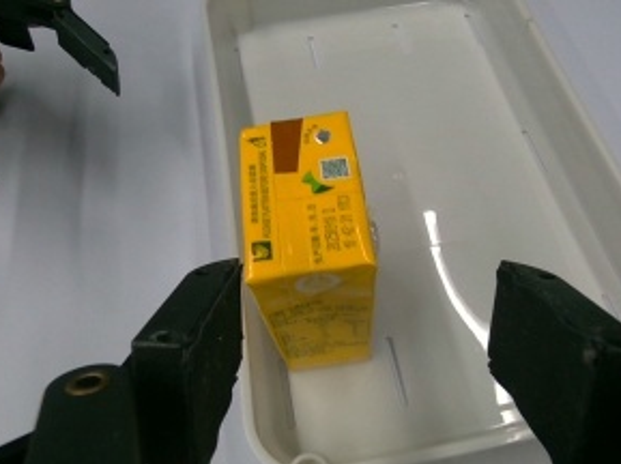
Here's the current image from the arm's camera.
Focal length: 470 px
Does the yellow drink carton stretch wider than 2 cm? yes
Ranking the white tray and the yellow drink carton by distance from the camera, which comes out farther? the white tray
